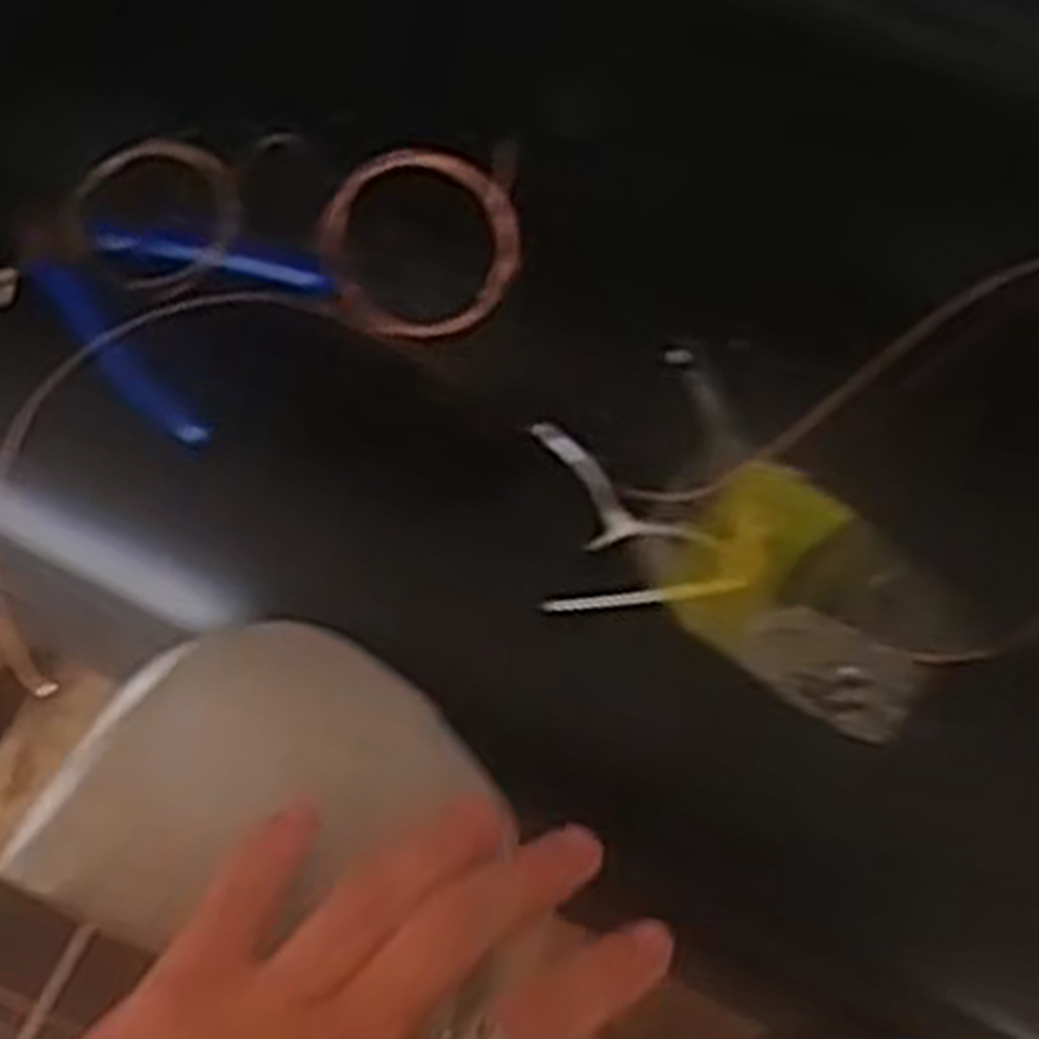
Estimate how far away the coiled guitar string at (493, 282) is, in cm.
55.2
